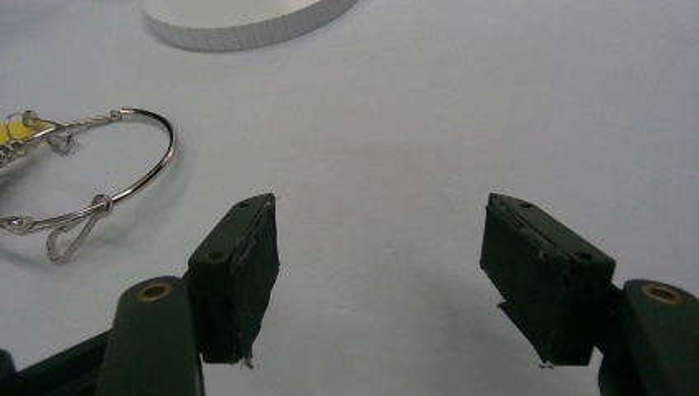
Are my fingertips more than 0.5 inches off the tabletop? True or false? true
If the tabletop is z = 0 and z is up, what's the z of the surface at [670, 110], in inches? It's 0.0 inches up.
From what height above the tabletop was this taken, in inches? The camera is at 5.0 inches.
